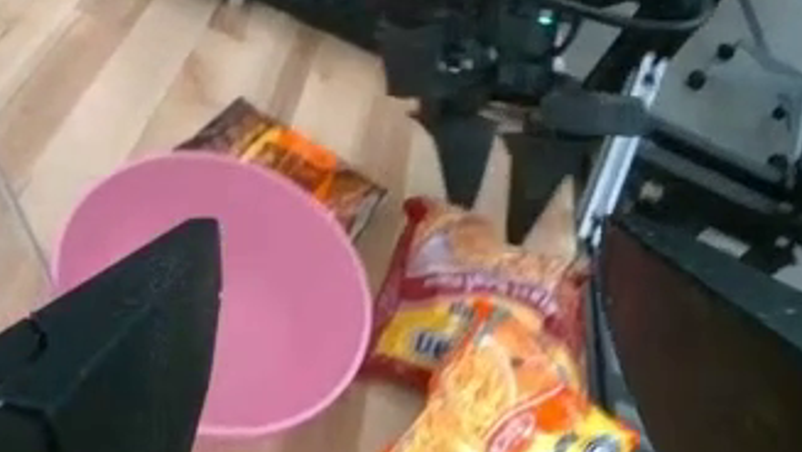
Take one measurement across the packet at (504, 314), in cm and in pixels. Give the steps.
Real size: about 12.8 cm
Edges: (383, 284), (583, 334)
Size in pixels = sqrt((583 - 383)^2 + (334 - 284)^2) = 206 px
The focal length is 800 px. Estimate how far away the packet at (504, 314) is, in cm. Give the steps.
Depth = focal length * real size / size in pixels = 800 * 12.8 / 206 = 49.7 cm
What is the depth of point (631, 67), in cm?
63.6
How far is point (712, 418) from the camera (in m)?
0.081
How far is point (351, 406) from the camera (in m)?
0.427
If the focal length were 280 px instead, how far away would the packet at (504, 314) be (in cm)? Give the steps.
Depth = focal length * real size / size in pixels = 280 * 12.8 / 206 = 17.4 cm
